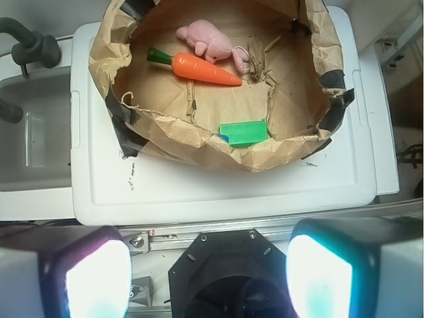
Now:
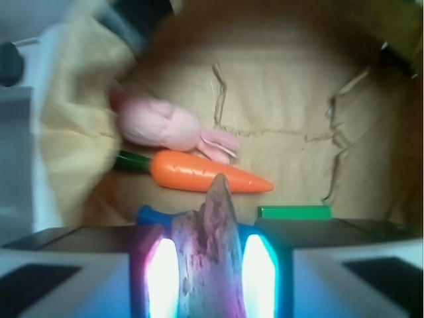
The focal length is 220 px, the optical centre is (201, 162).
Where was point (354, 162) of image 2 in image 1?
[281, 94]
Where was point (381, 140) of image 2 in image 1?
[299, 79]
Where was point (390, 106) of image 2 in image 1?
[303, 57]
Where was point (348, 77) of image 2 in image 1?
[272, 42]
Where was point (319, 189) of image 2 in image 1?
[259, 113]
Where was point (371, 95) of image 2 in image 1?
[288, 51]
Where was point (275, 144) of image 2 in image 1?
[228, 87]
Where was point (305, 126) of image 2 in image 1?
[246, 75]
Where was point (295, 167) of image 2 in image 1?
[242, 100]
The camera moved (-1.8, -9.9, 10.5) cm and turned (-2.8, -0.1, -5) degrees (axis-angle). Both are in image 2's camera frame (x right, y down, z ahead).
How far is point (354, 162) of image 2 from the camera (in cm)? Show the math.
In image 1: (281, 94)
Lens distortion: too large to triangulate
Depth ≈ 19.2 cm
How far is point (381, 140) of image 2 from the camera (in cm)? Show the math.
In image 1: (299, 79)
Lens distortion: too large to triangulate
Depth ≈ 19.1 cm
